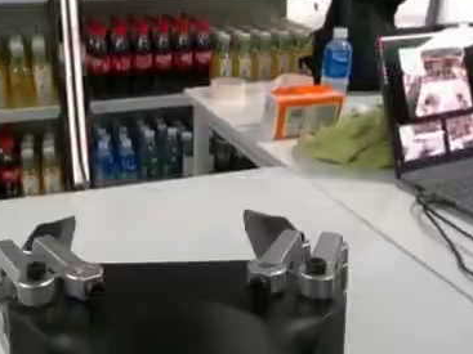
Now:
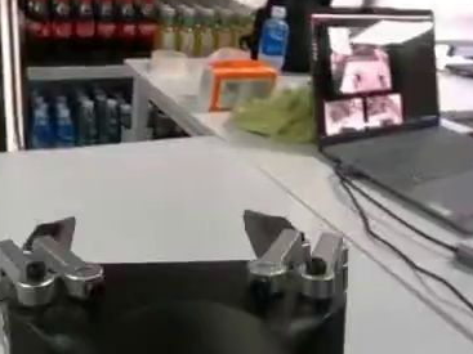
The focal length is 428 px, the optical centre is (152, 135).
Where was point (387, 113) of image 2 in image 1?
[471, 135]
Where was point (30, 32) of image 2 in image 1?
[92, 68]
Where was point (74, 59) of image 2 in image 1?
[134, 91]
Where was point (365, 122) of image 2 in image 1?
[446, 145]
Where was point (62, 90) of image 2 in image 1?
[124, 121]
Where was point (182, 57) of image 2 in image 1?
[241, 83]
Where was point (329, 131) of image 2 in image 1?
[407, 157]
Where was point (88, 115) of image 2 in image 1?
[149, 144]
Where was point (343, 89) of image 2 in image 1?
[419, 112]
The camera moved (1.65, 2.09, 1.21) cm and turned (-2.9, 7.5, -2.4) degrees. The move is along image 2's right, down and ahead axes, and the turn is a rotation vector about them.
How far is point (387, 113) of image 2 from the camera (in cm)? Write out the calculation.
In image 1: (471, 135)
Lens distortion: too large to triangulate
Depth: about 80.5 cm
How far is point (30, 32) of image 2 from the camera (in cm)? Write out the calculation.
In image 1: (92, 68)
Lens distortion: small
With the camera's turn undone = (92, 68) rotated by (2.9, -7.5, 2.4) degrees = (36, 40)
Parallax in y = 40 - 32 = 8 px, too small to triangulate
Depth: about 130.3 cm
